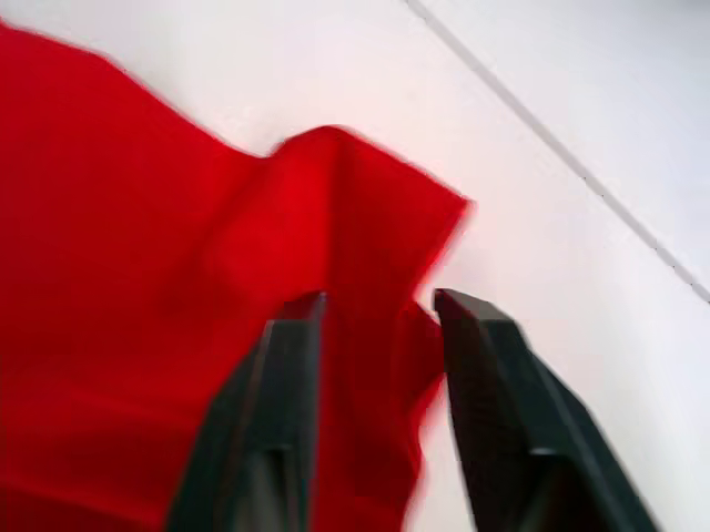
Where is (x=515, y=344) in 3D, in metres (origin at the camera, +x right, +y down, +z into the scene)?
(0.027, 0.013, 0.072)

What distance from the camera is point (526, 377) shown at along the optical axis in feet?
0.219

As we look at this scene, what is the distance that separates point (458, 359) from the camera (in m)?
0.084

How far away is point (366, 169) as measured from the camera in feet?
0.368

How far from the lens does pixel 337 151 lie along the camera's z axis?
117 mm

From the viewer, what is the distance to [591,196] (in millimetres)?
189

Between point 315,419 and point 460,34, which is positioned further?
point 460,34

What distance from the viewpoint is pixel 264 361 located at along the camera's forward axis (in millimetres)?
68

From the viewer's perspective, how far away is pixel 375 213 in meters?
0.108

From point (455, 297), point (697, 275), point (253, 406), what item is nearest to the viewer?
point (253, 406)

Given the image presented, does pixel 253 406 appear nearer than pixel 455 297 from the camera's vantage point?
Yes

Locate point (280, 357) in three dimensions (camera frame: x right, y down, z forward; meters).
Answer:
(-0.011, 0.015, 0.069)

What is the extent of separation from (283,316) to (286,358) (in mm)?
14

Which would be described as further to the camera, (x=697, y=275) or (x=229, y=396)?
(x=697, y=275)

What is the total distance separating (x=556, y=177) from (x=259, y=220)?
0.456ft

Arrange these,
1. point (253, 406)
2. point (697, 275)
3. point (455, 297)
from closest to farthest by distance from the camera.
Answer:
point (253, 406)
point (455, 297)
point (697, 275)

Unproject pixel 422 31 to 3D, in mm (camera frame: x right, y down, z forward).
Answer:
(32, -108, 199)

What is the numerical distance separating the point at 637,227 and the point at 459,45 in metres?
0.116

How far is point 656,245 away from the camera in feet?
0.623

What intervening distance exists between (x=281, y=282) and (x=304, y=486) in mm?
52

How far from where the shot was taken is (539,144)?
0.630 feet

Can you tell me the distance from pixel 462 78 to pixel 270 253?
0.138 m

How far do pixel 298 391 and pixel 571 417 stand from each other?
0.040 m
